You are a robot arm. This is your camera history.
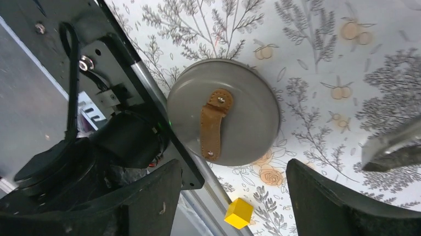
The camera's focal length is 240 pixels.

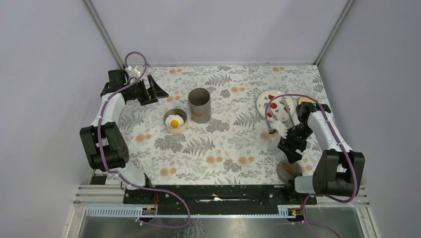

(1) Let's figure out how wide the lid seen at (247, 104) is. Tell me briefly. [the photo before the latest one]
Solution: 10.3 cm
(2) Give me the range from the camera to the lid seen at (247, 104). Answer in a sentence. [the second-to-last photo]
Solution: The depth is 19.4 cm.
